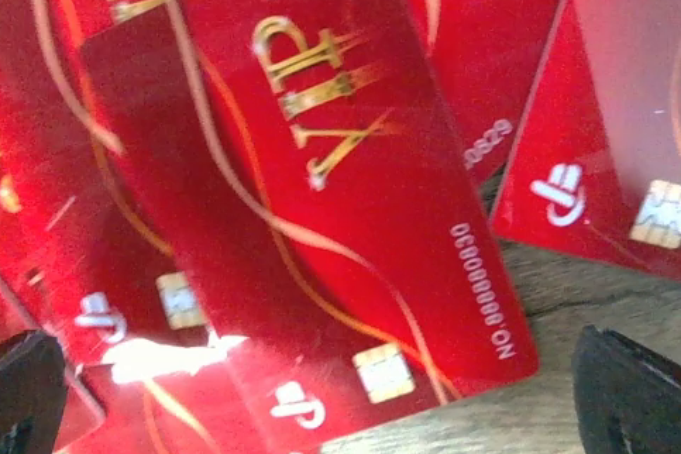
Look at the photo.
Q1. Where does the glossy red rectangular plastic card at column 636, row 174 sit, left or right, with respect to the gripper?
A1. right

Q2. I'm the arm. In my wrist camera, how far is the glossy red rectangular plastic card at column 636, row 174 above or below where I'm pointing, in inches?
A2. 1.3 up

